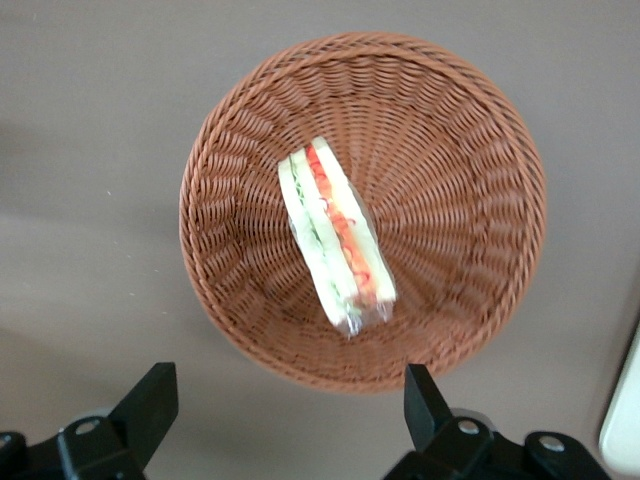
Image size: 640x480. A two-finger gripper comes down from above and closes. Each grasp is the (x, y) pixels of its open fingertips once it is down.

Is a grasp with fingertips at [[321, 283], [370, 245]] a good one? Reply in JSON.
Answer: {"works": false, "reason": "too_narrow"}

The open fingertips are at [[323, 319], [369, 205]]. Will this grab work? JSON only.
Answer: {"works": false, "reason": "slips"}

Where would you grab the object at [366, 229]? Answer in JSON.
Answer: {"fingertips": [[296, 301], [397, 225]]}

